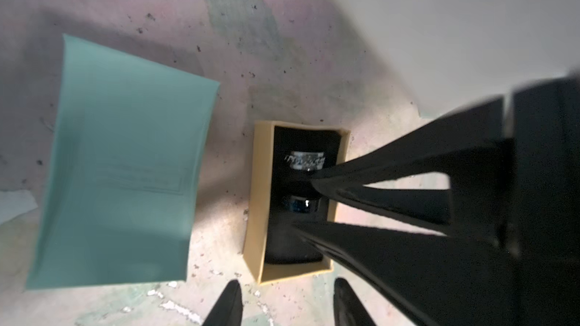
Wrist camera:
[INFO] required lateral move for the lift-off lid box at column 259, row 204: left
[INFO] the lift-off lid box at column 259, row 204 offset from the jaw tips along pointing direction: 3.9 cm
